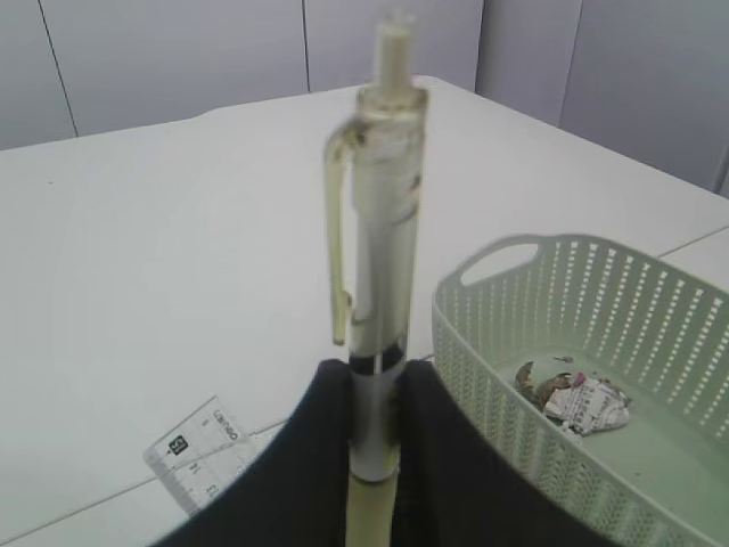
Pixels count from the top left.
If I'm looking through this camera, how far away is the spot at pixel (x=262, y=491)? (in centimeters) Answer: Maybe 7.3cm.
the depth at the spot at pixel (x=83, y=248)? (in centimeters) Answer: It's roughly 52.1cm from the lens.
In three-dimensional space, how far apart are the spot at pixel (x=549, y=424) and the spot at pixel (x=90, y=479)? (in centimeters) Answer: Roughly 25.4cm.
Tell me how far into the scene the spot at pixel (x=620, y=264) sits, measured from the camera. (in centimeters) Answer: The spot at pixel (x=620, y=264) sits about 36.9cm away.
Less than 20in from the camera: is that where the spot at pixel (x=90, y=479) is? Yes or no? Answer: yes
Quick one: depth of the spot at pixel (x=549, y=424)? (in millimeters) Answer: Looks like 243mm.
